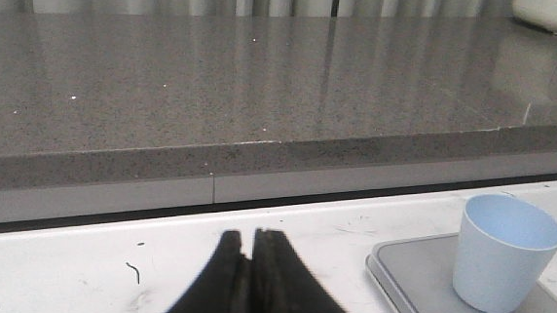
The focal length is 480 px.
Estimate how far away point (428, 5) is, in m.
1.199
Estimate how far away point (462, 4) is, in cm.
124.1
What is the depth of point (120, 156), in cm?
51.8
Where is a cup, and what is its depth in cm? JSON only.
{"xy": [490, 267], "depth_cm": 38.5}
